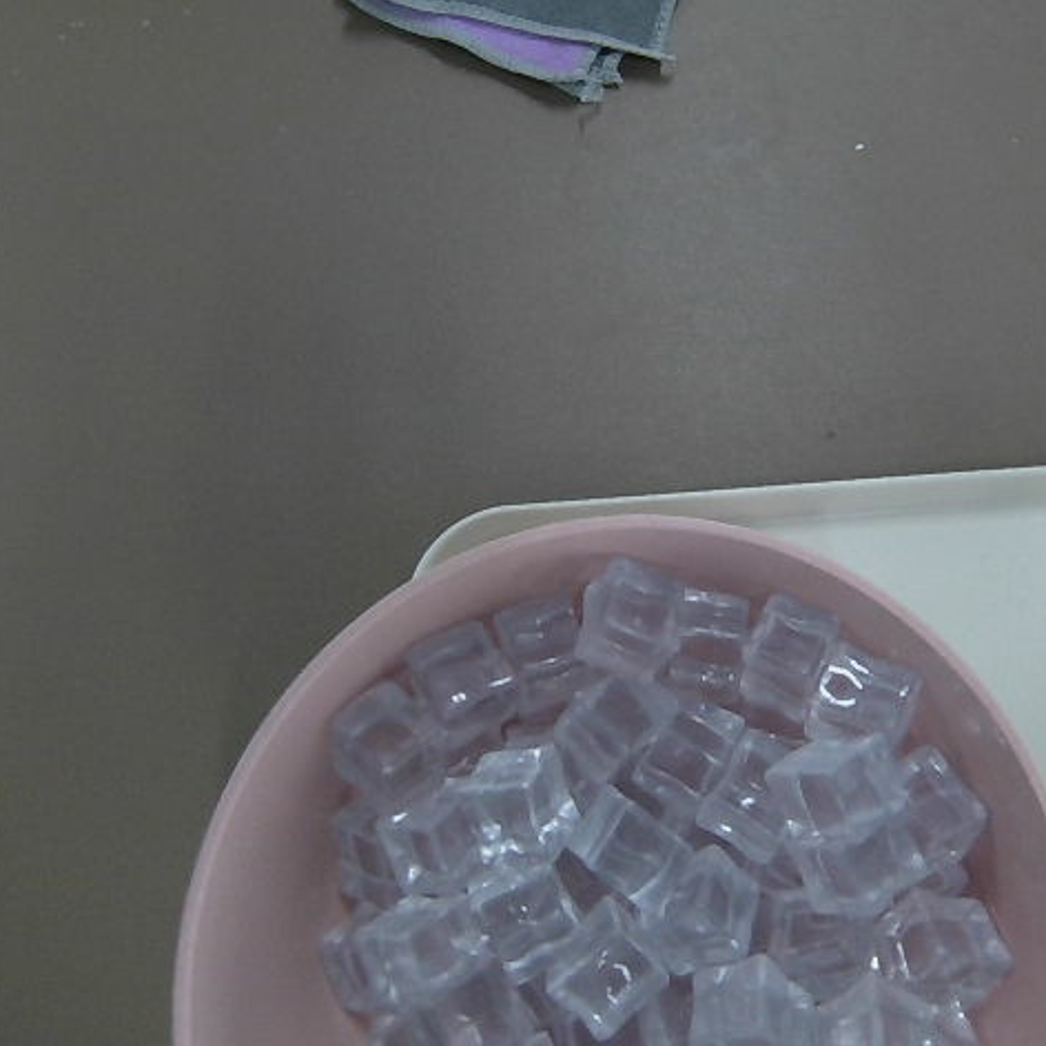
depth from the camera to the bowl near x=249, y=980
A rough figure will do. About 24 centimetres.
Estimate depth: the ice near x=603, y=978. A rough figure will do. About 25 centimetres.
